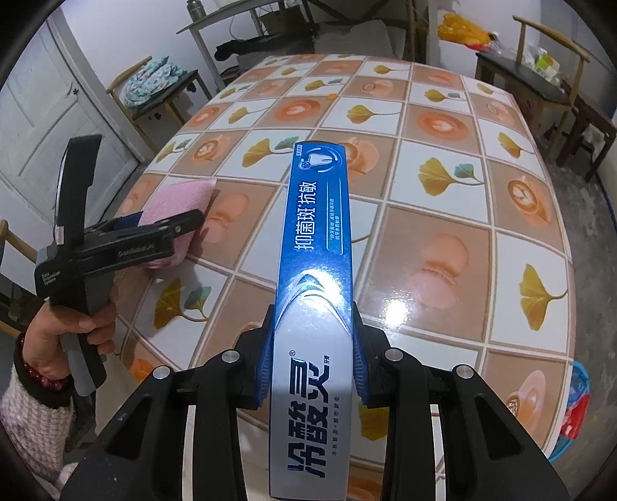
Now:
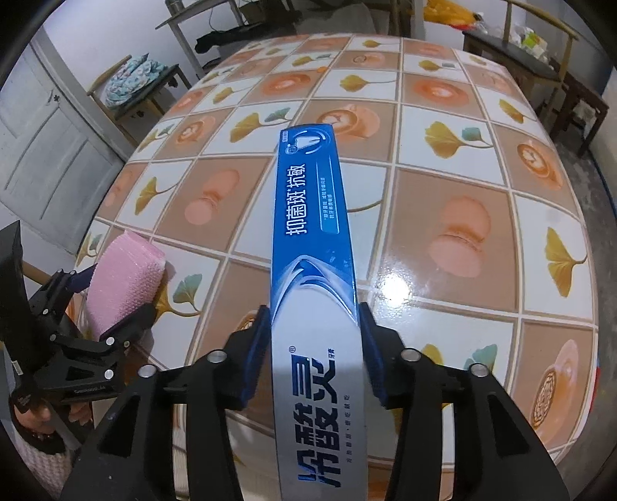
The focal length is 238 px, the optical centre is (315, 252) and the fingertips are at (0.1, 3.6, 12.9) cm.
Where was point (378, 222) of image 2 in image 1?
[364, 255]
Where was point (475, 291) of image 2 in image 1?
[445, 320]
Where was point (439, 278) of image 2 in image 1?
[412, 307]
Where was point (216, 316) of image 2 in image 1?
[220, 324]
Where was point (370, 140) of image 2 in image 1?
[367, 176]
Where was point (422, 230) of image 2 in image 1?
[402, 264]
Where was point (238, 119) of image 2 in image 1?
[251, 143]
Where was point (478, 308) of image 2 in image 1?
[445, 336]
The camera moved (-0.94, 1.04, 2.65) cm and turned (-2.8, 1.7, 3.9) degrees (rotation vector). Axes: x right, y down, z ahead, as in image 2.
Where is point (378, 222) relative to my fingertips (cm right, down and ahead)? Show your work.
Same point in image 1: (364, 255)
Lens distortion: too large to triangulate
Estimated depth: about 14.8 cm
Right of the camera: about 4.0 cm
Down from the camera: about -2.0 cm
From the fingertips = (right, down, depth) - fingertips = (4.0, -2.0, 14.8) - (0.1, 3.6, 12.9) = (3.9, -5.6, 1.9) cm
If I closed now, would that point be between the fingertips? no
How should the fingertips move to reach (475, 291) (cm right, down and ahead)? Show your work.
Same point in image 1: (445, 320)
Lens distortion: too large to triangulate
Estimated depth: about 11.6 cm
Right of the camera: about 9.4 cm
Down from the camera: about 2.3 cm
From the fingertips = (right, down, depth) - fingertips = (9.4, 2.3, 11.6) - (0.1, 3.6, 12.9) = (9.3, -1.3, -1.3) cm
If I closed now, would that point be between the fingertips? no
